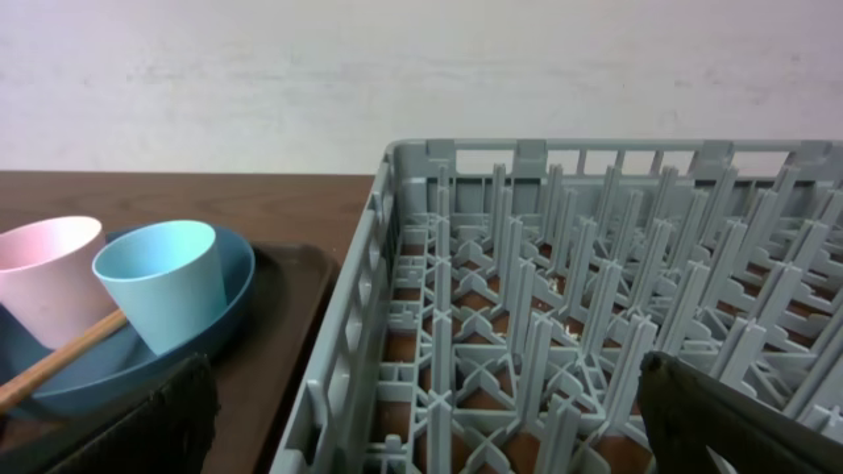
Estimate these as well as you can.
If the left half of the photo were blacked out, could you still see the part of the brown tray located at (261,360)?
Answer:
no
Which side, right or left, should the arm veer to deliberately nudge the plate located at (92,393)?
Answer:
left
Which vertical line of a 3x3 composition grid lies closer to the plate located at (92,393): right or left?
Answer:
left
